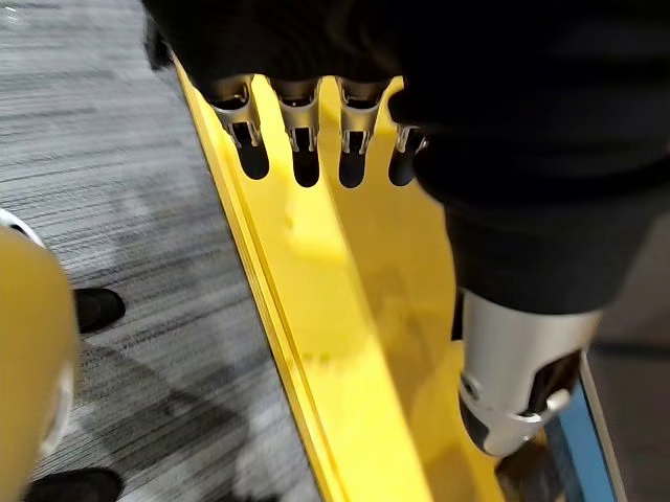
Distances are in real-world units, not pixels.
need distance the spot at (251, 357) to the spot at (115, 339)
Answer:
8.8 in
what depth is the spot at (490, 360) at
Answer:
2.8 in
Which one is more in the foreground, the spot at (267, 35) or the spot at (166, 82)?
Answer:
the spot at (267, 35)
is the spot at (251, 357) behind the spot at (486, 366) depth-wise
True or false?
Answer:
true
